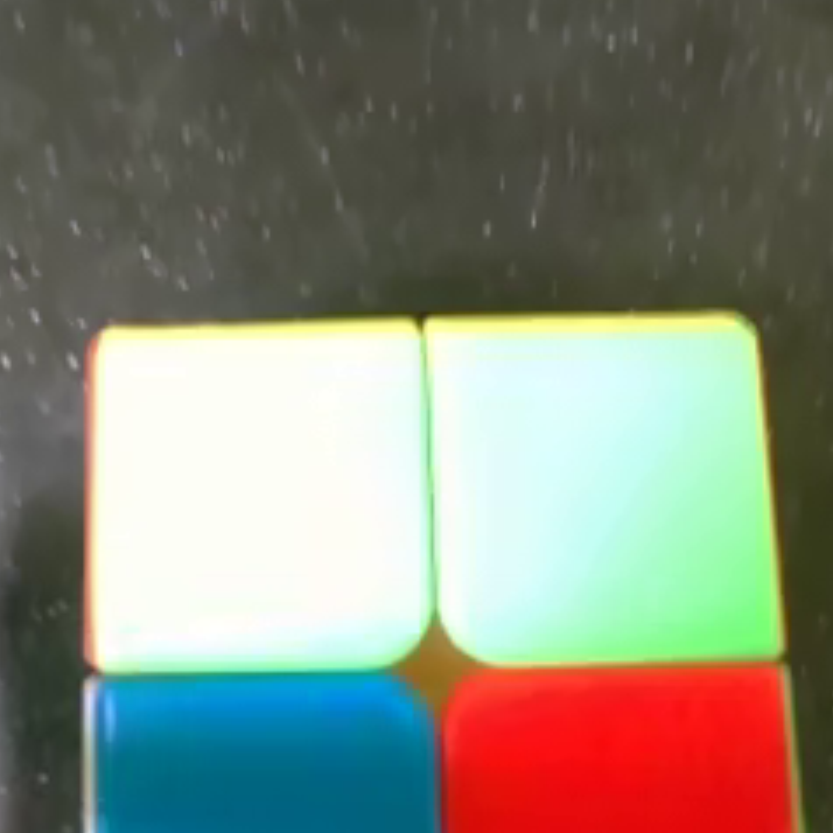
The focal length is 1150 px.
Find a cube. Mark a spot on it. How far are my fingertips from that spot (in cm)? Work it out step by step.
Where the fingertips would meet: at (305, 675), depth: about 9.9 cm
Cube: at (600, 421), depth: about 8.3 cm
Forward = object depth - fingertip depth = 8.3 - 9.9 = -1.6 cm
Right of the fingertips: about 2.1 cm
Down from the fingertips: about -2.3 cm
Straight-line distance = sqrt(forward^2 + right^2 + down^2) = sqrt((-1.6)^2 + 2.1^2 + (-2.3)^2) = 3.5 cm
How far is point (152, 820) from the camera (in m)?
0.079
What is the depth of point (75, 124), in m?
0.141
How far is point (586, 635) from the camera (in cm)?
8.0
